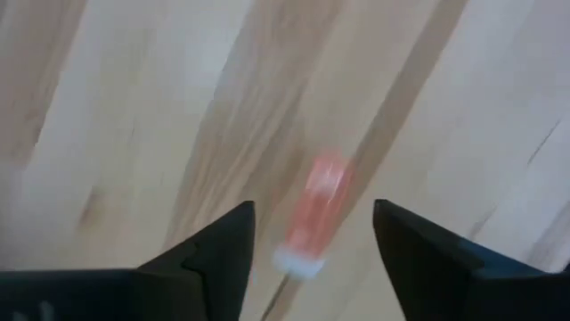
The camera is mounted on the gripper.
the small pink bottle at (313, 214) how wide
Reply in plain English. The real width of the small pink bottle at (313, 214) is roughly 2.5 cm.
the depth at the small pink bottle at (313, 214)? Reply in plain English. The camera is separated from the small pink bottle at (313, 214) by 17.3 cm.
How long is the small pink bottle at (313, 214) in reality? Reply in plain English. Based on the photo, the length of the small pink bottle at (313, 214) is estimated at 7.9 cm.
